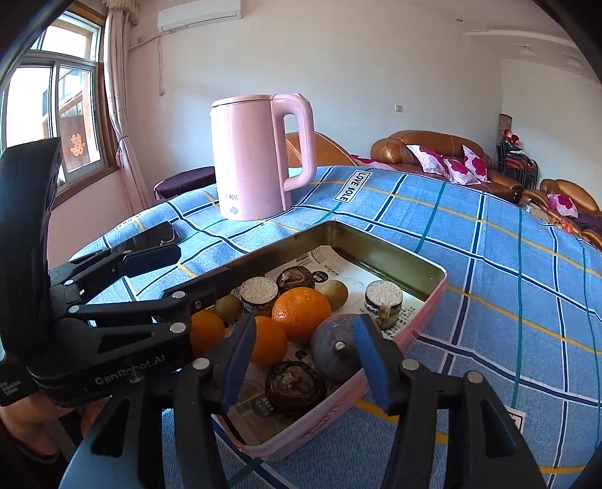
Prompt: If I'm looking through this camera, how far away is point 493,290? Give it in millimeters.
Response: 200

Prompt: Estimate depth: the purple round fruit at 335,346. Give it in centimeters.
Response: 12.6

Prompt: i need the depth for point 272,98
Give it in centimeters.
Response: 29.8

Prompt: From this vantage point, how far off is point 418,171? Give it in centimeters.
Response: 181.0

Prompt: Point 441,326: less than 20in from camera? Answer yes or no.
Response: Yes

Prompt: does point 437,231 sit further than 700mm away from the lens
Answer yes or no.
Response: No

